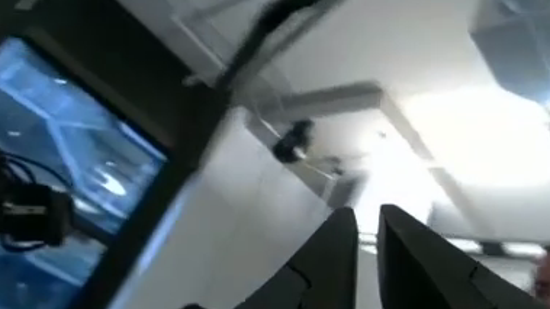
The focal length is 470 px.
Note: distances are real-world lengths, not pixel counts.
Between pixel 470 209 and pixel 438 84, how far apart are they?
1.03 m

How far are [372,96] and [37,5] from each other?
169.2 centimetres

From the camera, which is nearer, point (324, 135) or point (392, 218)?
point (392, 218)

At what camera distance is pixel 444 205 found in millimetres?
2831

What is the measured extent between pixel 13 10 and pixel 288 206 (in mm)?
1669

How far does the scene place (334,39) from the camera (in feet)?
7.02

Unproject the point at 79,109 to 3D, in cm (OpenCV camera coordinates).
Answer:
(-98.8, -23.0, 248.4)

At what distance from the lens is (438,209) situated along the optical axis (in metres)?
2.89

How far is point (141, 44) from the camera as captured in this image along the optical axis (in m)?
2.70

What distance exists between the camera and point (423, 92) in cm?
215.6

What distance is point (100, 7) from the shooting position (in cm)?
256.3

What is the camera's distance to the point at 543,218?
2.52 metres

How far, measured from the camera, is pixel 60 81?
2.44 metres

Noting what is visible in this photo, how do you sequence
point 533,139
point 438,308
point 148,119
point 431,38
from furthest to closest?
point 148,119, point 533,139, point 431,38, point 438,308

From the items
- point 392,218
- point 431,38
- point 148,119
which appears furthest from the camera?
point 148,119

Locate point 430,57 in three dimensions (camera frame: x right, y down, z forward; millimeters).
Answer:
(673, -420, 1972)

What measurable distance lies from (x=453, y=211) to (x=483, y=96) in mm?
1044

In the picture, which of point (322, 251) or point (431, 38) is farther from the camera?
point (431, 38)

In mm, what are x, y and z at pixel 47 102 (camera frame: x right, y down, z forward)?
(-1103, -256, 2391)

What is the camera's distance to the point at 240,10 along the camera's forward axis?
2239mm

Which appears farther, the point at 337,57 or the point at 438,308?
the point at 337,57

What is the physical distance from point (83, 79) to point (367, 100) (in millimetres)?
1454

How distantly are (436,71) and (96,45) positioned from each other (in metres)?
1.73
